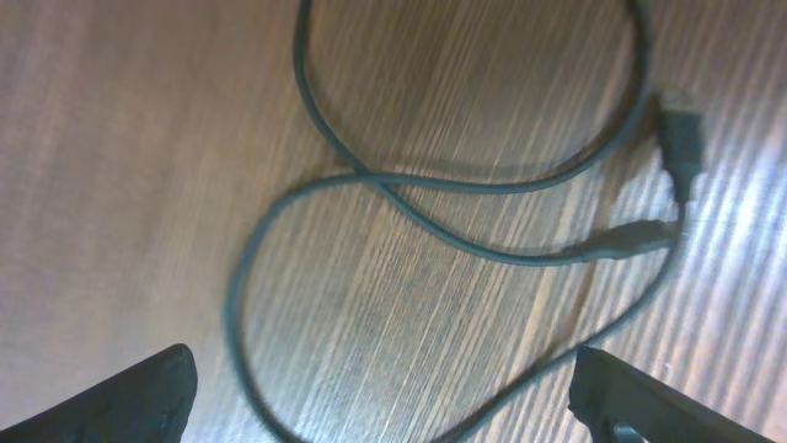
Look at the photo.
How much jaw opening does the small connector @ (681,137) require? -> The width across the small connector @ (681,137) works out to 1.6 cm.
